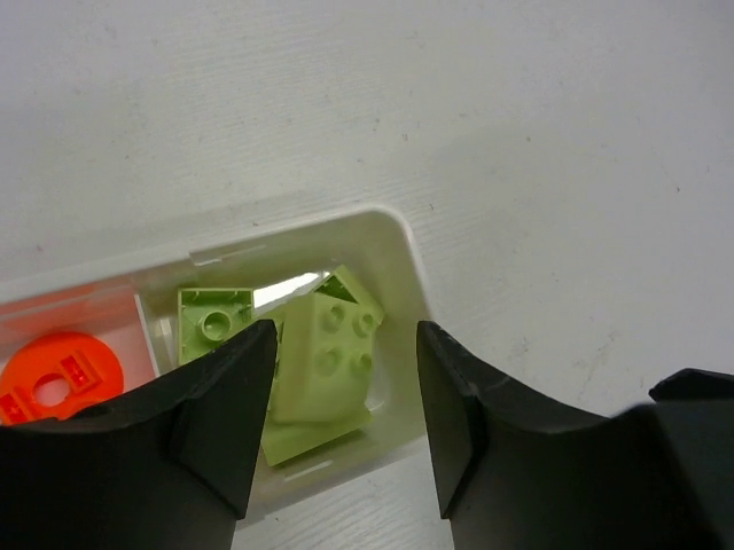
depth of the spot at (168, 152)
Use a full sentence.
Along the camera's viewing axis, the spot at (168, 152) is 0.224 meters out.

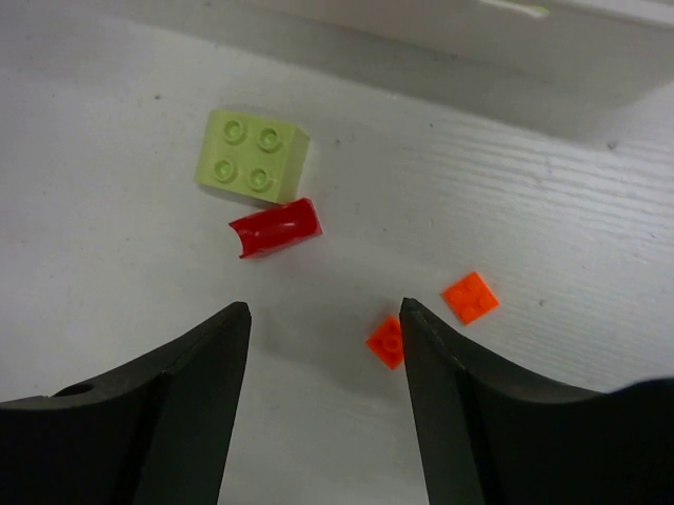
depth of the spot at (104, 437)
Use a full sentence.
Along the camera's viewing axis, the spot at (104, 437) is 0.059 meters out.

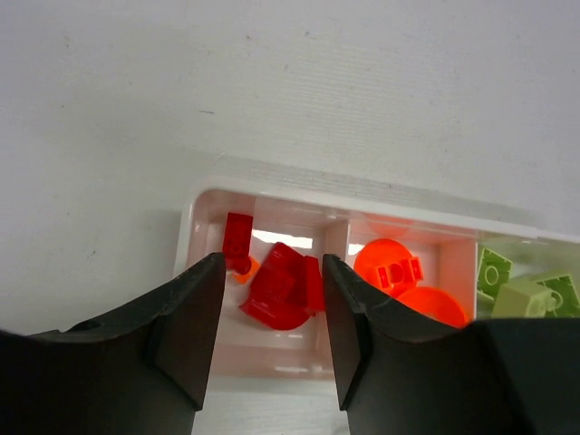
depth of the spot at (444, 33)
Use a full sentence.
Along the camera's viewing axis, the spot at (444, 33) is 0.292 meters out.

